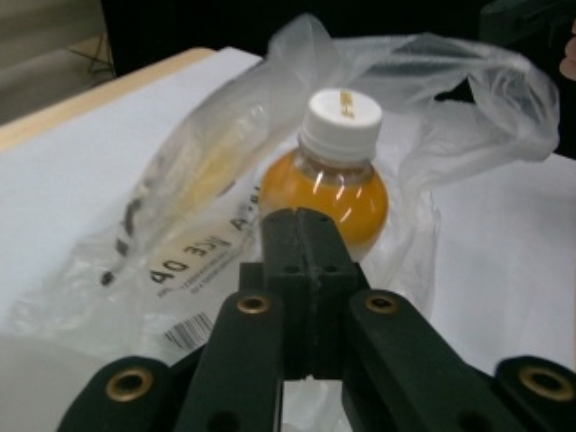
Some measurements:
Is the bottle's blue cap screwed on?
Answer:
The cap is white, not blue.
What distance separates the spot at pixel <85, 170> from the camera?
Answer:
35.9 centimetres.
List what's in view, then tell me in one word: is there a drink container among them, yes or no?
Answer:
Yes
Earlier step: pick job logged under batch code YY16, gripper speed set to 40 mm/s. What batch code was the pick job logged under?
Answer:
The pick job was logged under batch code YY16.
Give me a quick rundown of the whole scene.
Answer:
A wrist camera looks past a closed dark gripper at a bottle of orange liquid with a white cap. The bottle sits with a crumpled clear plastic bag that has dark printing and a barcode on it. They're on a white surface with a light wood-colored edge, and the background is mostly dark.
